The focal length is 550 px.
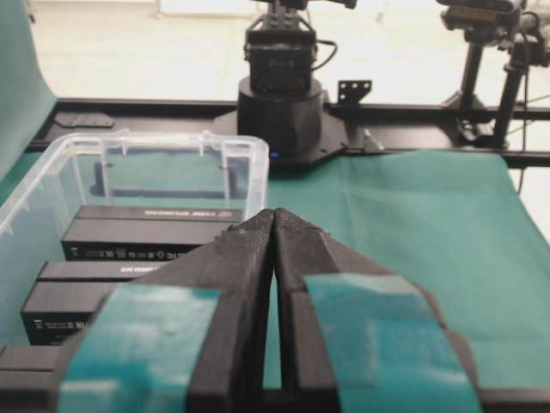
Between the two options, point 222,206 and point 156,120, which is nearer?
point 222,206

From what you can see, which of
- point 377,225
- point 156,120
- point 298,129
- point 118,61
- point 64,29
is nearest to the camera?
point 377,225

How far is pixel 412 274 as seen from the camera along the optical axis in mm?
142

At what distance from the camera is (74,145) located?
475 millimetres

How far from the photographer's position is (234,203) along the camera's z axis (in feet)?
1.755

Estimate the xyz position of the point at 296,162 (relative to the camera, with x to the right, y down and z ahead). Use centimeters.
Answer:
(4.0, -5.3, 71.8)

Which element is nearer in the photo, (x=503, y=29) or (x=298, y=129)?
(x=503, y=29)

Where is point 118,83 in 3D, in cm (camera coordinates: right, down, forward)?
(-64.9, -52.5, 240.4)

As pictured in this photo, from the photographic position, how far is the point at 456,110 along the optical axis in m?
0.865

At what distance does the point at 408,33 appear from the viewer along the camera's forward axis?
3.120 m

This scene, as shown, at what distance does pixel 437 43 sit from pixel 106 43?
1778 mm

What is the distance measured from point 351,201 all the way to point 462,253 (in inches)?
22.45

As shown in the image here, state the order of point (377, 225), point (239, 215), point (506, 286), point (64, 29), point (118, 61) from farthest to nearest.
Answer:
point (64, 29)
point (118, 61)
point (377, 225)
point (239, 215)
point (506, 286)

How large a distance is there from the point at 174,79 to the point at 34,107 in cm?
168.9

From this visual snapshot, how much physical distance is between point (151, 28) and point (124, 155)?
2.896 meters

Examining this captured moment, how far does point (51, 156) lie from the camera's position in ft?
1.480

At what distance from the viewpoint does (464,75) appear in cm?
84.4

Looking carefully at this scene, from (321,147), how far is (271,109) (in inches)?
3.72

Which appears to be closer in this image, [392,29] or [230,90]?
[230,90]

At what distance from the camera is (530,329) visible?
87mm

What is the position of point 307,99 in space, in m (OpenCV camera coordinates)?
(0.054, -0.134, 0.709)

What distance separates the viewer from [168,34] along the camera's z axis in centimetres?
305.8
